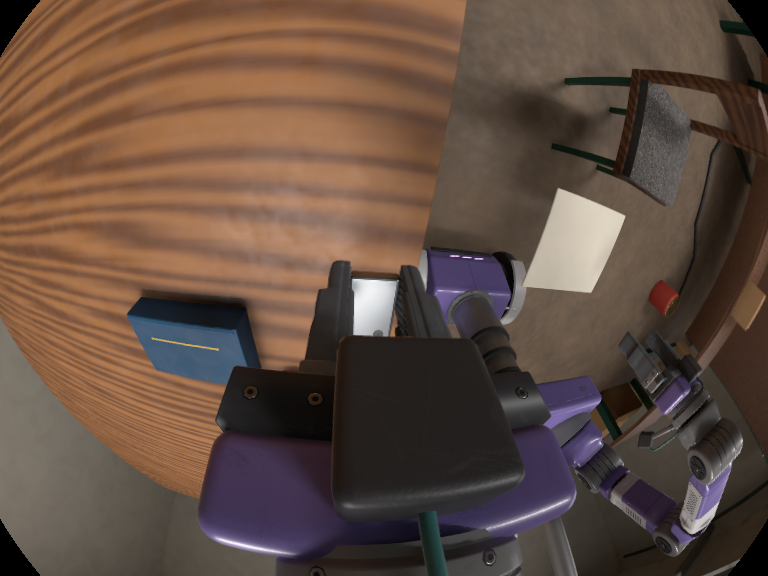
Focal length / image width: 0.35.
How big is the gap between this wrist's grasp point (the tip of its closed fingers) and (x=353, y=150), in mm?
179

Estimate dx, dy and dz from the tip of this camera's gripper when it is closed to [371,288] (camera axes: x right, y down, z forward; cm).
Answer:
(-0.1, 0.3, -0.8)

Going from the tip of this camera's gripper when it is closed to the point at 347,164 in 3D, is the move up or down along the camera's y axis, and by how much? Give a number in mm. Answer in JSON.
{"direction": "up", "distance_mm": 131}

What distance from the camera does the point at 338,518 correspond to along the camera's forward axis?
0.039 metres

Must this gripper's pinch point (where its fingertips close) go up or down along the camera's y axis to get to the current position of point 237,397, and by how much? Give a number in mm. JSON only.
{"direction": "down", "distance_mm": 31}

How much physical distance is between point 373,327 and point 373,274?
36 mm

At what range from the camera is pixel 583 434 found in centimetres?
48.5

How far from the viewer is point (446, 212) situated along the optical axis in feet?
3.897

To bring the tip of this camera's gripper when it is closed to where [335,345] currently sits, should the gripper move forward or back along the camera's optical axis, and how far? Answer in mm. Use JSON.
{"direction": "back", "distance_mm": 65}

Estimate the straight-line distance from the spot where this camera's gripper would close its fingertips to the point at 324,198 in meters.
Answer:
0.175

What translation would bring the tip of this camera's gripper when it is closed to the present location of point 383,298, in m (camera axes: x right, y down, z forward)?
(0.006, 0.009, -0.003)

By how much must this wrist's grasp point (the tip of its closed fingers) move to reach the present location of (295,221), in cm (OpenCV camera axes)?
(-9.8, -7.6, 14.3)

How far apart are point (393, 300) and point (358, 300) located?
2.0 cm

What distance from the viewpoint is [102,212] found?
0.242m

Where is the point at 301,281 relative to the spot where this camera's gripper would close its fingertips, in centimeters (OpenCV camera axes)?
(-10.4, -0.6, 19.0)

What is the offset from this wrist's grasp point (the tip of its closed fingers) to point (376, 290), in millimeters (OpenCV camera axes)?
(2, 4, -7)

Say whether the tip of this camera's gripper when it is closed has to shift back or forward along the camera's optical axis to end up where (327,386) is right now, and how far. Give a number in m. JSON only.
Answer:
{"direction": "back", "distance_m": 0.090}

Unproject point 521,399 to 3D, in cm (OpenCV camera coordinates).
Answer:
(4.2, 3.4, 7.0)

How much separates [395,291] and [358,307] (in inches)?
0.94

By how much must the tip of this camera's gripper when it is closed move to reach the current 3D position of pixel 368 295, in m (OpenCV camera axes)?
(-0.003, 0.007, -0.005)
